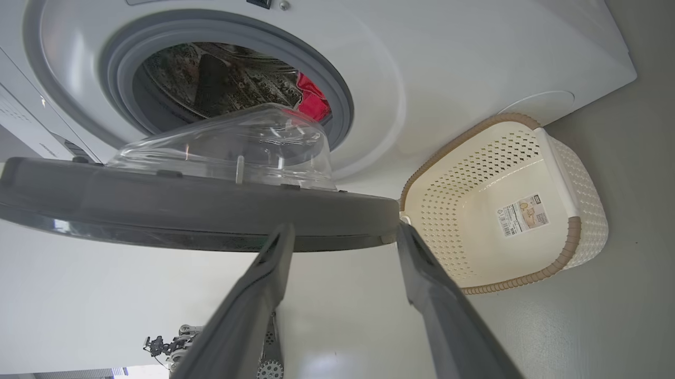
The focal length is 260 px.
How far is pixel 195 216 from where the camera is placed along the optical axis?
15.0 cm

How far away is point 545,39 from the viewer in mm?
260

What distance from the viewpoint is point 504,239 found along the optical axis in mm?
485

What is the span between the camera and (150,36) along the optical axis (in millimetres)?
266

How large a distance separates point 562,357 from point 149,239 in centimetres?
55.5

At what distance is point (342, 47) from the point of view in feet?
0.914

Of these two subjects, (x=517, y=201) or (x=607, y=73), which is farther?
(x=517, y=201)

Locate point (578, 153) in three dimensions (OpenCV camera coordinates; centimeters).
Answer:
(37.2, -8.9, 38.5)

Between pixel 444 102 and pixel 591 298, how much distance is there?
0.353m

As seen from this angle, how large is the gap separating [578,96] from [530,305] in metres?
0.337

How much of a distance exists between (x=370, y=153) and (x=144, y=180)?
382 millimetres

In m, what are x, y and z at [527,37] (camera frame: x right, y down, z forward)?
(0.197, -0.181, 0.258)

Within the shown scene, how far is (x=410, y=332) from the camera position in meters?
0.718

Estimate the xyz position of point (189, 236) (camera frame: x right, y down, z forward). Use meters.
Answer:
(-0.086, 0.015, 0.150)

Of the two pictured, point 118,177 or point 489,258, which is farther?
point 489,258

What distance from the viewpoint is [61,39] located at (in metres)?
0.260

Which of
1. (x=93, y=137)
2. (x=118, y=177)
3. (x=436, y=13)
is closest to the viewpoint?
(x=118, y=177)

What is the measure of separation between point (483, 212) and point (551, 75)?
28.6 centimetres

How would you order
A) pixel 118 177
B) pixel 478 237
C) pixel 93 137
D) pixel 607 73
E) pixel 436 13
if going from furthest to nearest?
1. pixel 478 237
2. pixel 93 137
3. pixel 607 73
4. pixel 436 13
5. pixel 118 177

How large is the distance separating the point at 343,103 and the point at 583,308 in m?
0.462

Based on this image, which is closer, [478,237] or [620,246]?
[620,246]

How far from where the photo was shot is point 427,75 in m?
0.302

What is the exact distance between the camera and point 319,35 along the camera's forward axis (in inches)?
10.40
